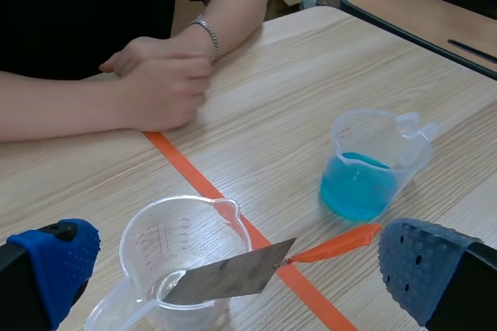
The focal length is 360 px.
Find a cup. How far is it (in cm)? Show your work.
Location: (380, 148)
Edges: (366, 219), (388, 112)
Size in pixels = sqrt((388 - 366)^2 + (219 - 112)^2) = 109 px
Real size: about 11.2 cm
Distance = focal length * real size / size in pixels = 360 * 11.2 / 109 = 37.0 cm
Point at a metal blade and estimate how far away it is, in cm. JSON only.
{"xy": [245, 274], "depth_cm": 22.0}
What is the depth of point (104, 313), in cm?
22.5
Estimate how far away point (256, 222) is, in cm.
37.7
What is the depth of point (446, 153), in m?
0.460
